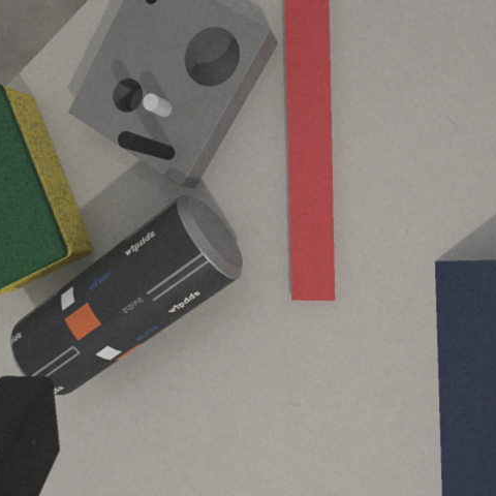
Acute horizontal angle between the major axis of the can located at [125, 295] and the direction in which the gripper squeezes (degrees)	35
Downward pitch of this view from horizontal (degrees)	75
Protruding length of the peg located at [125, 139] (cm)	4.9
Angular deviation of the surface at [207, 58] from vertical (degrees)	90
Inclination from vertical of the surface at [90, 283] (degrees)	58
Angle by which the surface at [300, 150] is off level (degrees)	0
